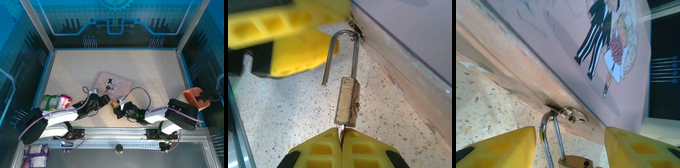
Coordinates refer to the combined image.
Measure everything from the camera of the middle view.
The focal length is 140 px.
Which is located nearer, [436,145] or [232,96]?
[436,145]

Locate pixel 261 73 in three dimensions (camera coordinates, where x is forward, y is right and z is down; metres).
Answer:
(0.113, -0.065, -0.010)

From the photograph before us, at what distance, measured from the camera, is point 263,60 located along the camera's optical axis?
114mm

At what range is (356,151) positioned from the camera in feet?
0.24

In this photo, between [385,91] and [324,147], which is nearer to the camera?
[324,147]

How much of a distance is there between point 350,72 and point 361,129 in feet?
0.24

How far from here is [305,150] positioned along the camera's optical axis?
0.211 feet

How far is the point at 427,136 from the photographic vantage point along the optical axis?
4.20 inches

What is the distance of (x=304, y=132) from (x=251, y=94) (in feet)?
0.53

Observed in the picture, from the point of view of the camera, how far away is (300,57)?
118 mm

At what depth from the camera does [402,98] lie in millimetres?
128

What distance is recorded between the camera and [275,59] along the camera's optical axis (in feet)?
0.38

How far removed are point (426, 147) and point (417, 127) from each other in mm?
16

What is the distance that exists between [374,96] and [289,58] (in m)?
0.09

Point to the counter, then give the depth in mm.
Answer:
(281, 115), 193 mm

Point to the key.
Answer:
[342, 129]

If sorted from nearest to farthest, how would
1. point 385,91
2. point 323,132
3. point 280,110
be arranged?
point 323,132, point 385,91, point 280,110

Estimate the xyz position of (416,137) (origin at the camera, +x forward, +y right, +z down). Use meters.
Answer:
(0.110, 0.061, 0.042)

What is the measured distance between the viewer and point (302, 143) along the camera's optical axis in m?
0.07
